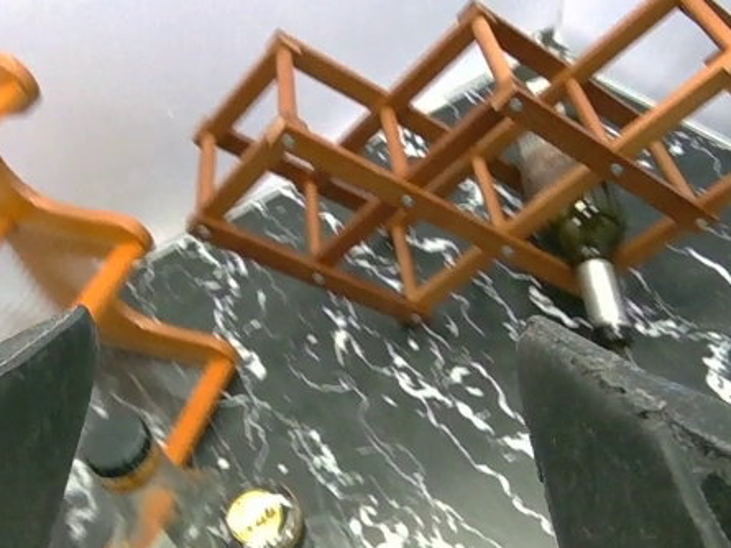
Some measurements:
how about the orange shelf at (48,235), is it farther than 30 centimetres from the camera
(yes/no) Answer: yes
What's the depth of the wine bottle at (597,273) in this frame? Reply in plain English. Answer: It's about 58.0 centimetres away.
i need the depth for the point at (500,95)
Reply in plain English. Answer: Roughly 47.3 centimetres.
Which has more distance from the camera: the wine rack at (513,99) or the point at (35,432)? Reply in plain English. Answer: The wine rack at (513,99) is the more distant one.
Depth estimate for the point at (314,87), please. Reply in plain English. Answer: Roughly 77.3 centimetres.
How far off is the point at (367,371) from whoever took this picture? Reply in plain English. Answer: Approximately 61.2 centimetres.
